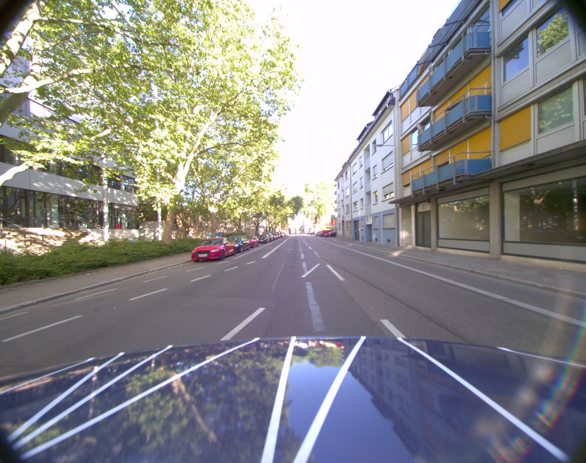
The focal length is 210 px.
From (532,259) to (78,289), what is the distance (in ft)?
52.6

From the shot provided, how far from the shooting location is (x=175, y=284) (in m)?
7.24

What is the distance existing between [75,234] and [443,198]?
25.7 meters

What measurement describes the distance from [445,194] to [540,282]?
23.8 feet

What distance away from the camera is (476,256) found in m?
10.1

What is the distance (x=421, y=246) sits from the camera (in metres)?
14.4

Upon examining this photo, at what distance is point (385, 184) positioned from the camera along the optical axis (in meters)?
19.8

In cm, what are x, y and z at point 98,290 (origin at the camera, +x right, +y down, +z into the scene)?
(-653, 190, 688)

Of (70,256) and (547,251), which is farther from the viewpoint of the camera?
(70,256)

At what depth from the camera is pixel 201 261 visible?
11767 mm

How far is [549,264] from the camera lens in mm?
7191

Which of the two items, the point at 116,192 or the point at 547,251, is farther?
the point at 116,192

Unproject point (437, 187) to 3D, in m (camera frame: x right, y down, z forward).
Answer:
(7.30, -2.35, 10.47)

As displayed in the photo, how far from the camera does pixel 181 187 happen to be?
15042 mm

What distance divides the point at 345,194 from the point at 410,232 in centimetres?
2132

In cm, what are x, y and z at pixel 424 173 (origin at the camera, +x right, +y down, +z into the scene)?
(729, -337, 1149)

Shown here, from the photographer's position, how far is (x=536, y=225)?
12720mm

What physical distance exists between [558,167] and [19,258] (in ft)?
62.8

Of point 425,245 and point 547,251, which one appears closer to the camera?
point 547,251

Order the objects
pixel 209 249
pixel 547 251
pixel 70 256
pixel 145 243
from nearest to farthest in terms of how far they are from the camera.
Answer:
1. pixel 547 251
2. pixel 70 256
3. pixel 209 249
4. pixel 145 243

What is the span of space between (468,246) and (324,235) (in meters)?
44.3

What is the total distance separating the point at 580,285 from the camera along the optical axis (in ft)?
18.3

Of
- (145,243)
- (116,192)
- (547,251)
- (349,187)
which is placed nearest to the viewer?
(547,251)
